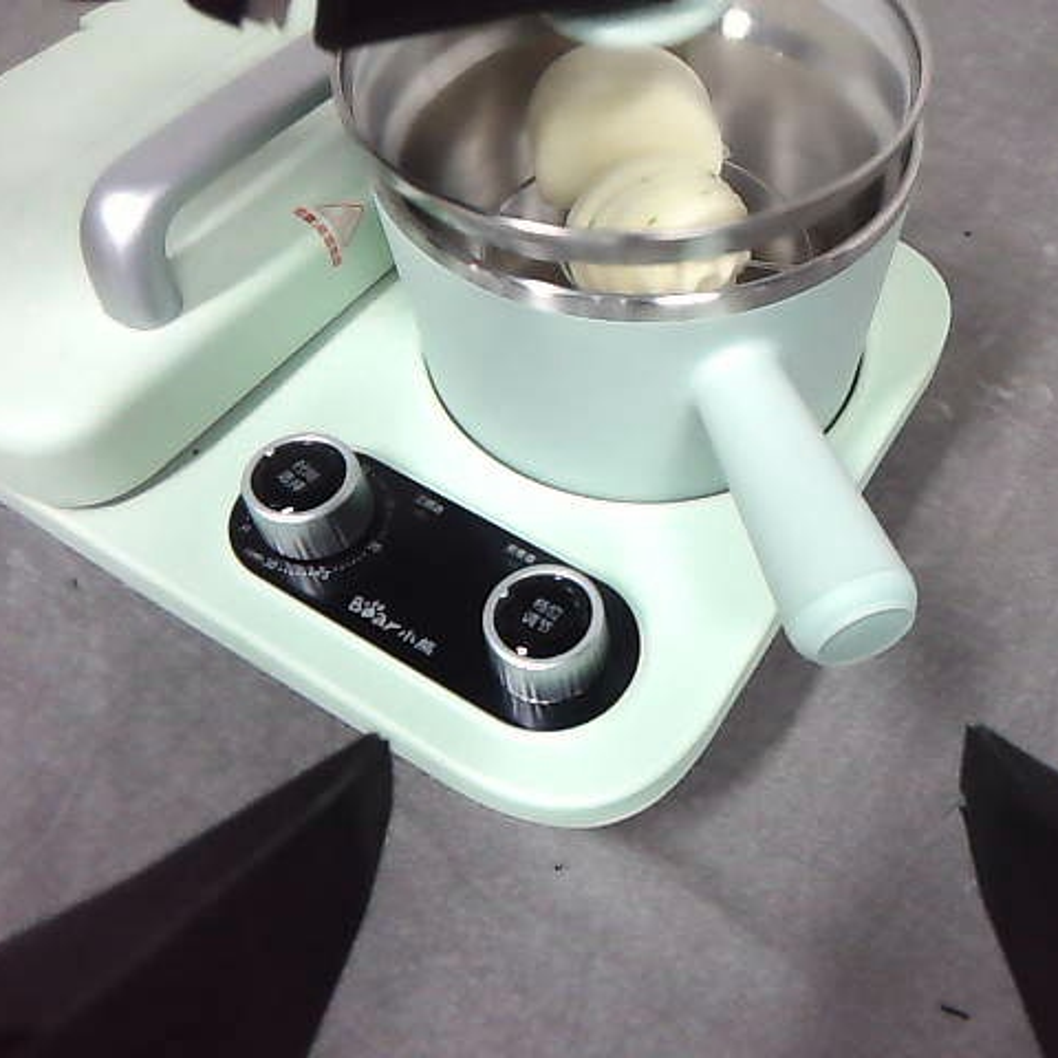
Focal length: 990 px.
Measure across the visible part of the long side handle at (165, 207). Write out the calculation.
Physical span ≈ 9.1 cm
Endpoints: (102, 299), (267, 59)
Span in the image = √((267 − 102)² + (299 − 59)²) = 291 px
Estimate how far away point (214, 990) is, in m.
0.08
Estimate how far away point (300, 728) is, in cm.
32.3
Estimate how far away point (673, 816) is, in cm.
31.2
